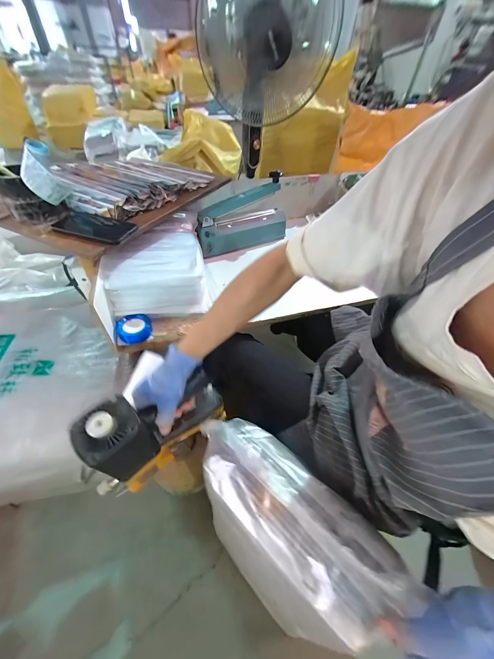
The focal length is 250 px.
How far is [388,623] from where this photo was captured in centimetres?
26.2

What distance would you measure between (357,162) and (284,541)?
1.168 m

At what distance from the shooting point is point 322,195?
899 millimetres

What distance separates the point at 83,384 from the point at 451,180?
73.5cm

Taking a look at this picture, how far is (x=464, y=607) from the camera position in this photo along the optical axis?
235 millimetres

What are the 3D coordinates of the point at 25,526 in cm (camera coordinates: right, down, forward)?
(-57.0, 50.9, 63.5)

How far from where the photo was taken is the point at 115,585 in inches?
23.63

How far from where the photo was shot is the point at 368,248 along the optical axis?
0.797 feet

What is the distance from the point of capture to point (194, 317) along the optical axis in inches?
22.80

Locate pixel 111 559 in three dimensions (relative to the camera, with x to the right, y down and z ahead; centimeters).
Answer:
(-34.6, 58.5, 62.8)

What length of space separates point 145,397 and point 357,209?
0.354 meters

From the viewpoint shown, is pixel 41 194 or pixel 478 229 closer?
pixel 478 229

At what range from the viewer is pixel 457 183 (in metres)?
0.170

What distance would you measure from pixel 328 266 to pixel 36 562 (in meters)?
0.950

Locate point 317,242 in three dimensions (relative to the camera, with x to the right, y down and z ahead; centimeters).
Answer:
(8.1, -10.0, 28.2)

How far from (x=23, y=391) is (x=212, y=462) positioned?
520 mm

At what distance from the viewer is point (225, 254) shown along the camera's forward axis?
2.518ft

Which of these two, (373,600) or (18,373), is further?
(18,373)

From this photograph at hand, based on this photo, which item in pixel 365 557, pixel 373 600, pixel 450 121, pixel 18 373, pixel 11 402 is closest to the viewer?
pixel 450 121

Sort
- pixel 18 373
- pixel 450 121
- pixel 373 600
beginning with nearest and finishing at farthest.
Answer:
pixel 450 121
pixel 373 600
pixel 18 373

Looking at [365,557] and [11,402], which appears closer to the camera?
[365,557]

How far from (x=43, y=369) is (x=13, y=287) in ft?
2.127

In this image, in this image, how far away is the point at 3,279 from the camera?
1026 millimetres
